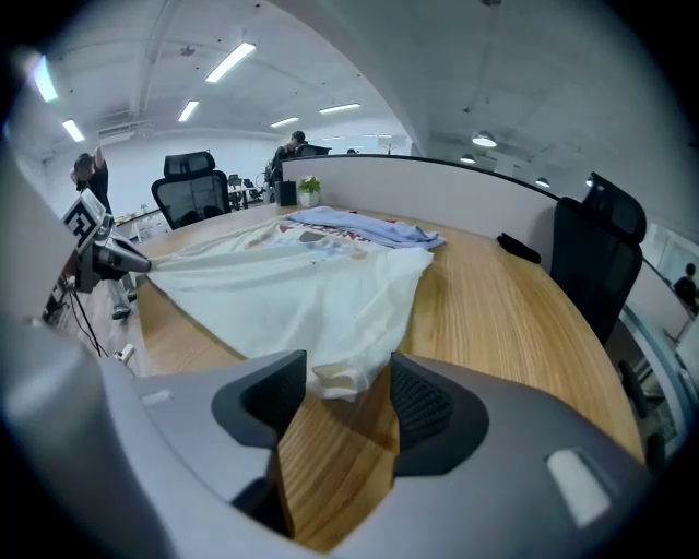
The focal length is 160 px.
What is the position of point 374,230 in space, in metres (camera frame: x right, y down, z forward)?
(0.059, -0.102, 0.390)

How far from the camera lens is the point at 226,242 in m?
0.316

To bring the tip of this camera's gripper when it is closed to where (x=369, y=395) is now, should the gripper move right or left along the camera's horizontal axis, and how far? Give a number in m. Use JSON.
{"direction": "right", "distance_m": 0.021}

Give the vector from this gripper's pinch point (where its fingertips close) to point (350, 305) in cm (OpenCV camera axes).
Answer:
(0.7, -2.0, 6.3)

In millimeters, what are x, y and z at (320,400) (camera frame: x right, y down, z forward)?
(-20, 89, 97)

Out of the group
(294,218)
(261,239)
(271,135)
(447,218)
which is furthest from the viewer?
(271,135)

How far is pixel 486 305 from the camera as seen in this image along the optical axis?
0.628ft

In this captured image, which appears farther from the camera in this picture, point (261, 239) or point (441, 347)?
point (261, 239)

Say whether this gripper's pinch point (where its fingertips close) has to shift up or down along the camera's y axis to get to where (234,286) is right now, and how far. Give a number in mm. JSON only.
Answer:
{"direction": "up", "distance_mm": 35}

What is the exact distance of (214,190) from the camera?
0.868 m

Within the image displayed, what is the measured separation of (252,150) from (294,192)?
20.476ft

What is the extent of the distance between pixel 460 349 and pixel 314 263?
21.7cm

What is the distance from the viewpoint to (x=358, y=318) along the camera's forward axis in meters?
0.151

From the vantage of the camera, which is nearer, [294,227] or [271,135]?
[294,227]

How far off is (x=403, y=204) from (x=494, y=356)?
658mm

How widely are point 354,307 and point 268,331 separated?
0.285 ft

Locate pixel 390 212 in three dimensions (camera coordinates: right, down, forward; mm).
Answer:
(181, -271, 698)

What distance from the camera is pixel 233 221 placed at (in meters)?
0.505

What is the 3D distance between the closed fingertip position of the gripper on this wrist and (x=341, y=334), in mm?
30

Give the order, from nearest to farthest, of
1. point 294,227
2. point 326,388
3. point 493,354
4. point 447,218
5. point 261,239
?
point 326,388, point 493,354, point 261,239, point 294,227, point 447,218

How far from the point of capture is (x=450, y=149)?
4198mm

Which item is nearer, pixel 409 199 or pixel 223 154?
pixel 409 199

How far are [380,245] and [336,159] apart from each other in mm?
608

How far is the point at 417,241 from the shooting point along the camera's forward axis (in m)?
0.337

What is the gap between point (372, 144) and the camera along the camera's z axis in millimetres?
4224

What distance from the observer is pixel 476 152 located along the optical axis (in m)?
3.804

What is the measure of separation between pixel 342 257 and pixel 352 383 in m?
0.197
